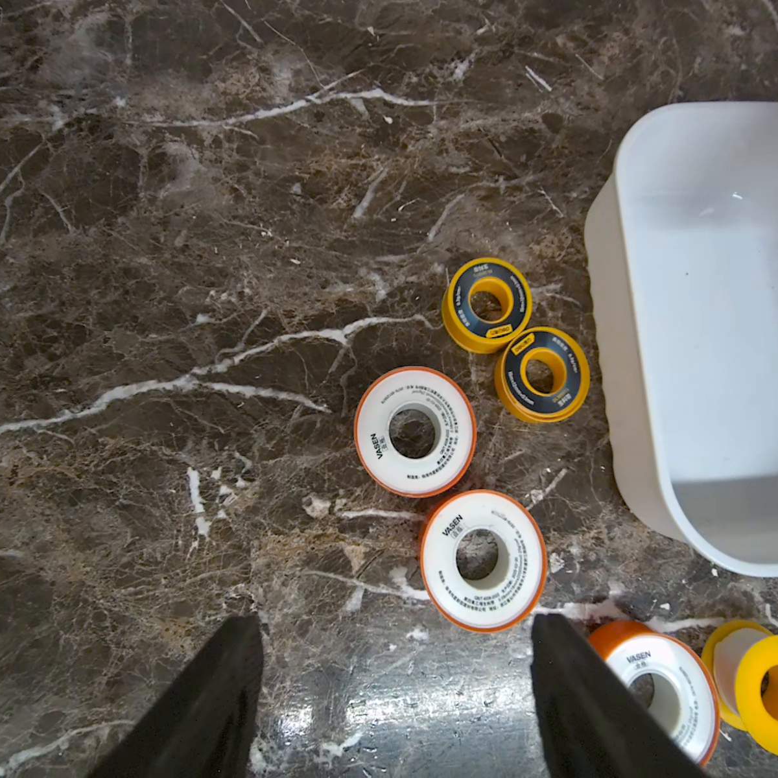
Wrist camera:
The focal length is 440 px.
If a horizontal line sweeps up the photo from its bottom edge, which would it touch first, the white-and-orange spool at (638, 652) or the yellow dark-centred spool at (486, 273)?

the white-and-orange spool

If one person said the white-and-orange spool at (638, 652) is left of the yellow dark-centred spool at (486, 273) and another said the yellow dark-centred spool at (486, 273) is left of the white-and-orange spool at (638, 652), which claim would be right, the second claim or the first claim?

the second claim

To put the white-and-orange spool at (638, 652) on the opposite side of the yellow dark-centred spool at (486, 273) in the camera's view, should it be moved left or right?

left

